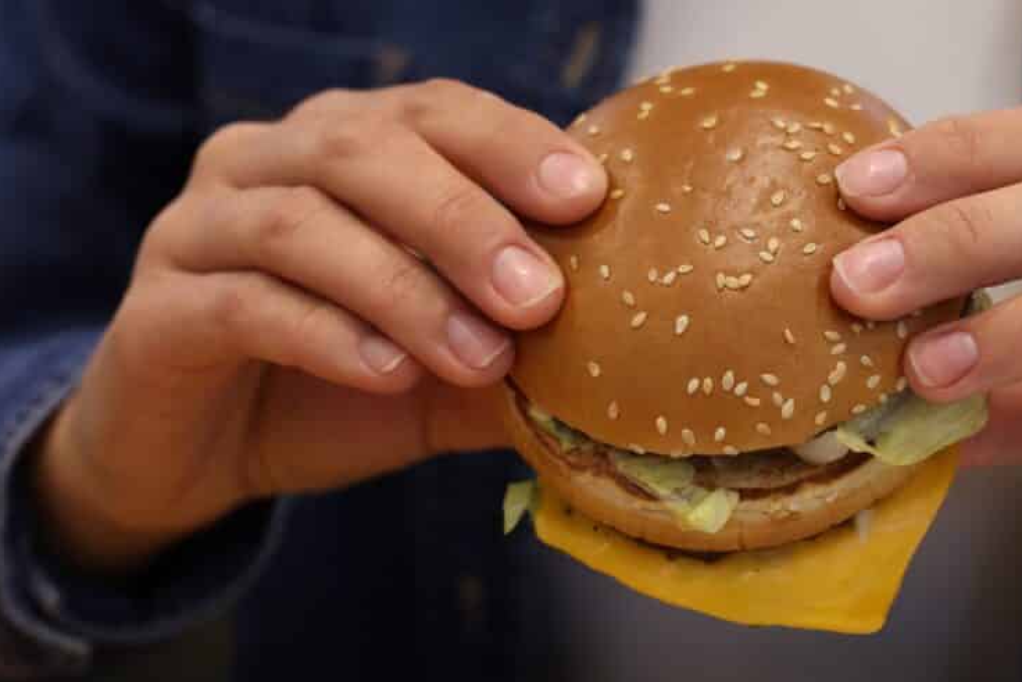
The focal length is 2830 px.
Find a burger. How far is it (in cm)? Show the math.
Pixel: (719, 324)
Endpoints: (711, 553), (732, 61)
Apparent size = sqrt((732 - 711)^2 + (553 - 61)^2) = 492 px
Physical size ≈ 11.0 cm
Depth = focal length * physical size / apparent size = 2830 * 11.0 / 492 = 63.3 cm
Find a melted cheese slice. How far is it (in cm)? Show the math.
Pixel: (772, 574)
Endpoints: (547, 545), (914, 553)
Apparent size = sqrt((914 - 547)^2 + (553 - 545)^2) = 367 px
Physical size ≈ 8.3 cm
Depth = focal length * physical size / apparent size = 2830 * 8.3 / 367 = 64.0 cm
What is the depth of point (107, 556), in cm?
75.4
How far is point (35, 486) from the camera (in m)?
0.745
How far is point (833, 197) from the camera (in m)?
0.630
